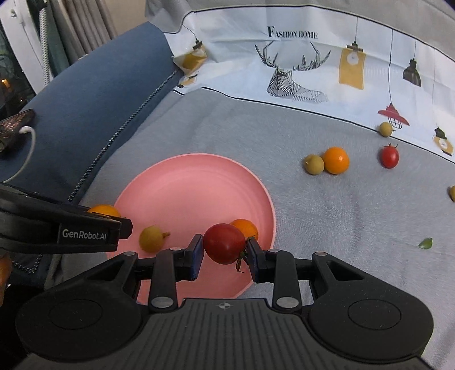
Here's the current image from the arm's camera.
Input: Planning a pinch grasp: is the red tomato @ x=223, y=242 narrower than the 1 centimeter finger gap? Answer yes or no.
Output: No
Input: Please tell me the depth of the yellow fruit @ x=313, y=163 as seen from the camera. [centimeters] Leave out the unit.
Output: 27.1
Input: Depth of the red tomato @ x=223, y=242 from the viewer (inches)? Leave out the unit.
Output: 5.3
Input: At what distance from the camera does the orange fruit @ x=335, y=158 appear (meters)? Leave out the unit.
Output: 0.259
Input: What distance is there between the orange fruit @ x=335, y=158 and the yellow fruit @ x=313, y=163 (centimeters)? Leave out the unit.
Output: 3.3
